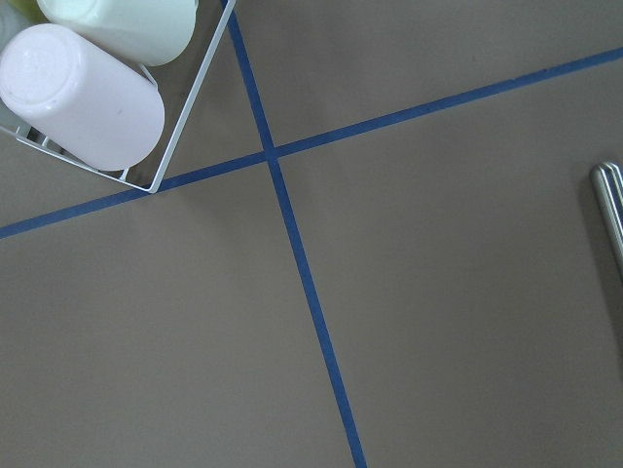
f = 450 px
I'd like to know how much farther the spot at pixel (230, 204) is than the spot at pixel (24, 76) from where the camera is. 16.0 centimeters
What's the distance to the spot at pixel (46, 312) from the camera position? 40.9 centimeters
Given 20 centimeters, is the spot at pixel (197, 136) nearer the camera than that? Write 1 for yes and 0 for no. 0
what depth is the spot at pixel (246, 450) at 39.9 centimeters
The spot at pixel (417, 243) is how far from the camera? 41.0 centimeters
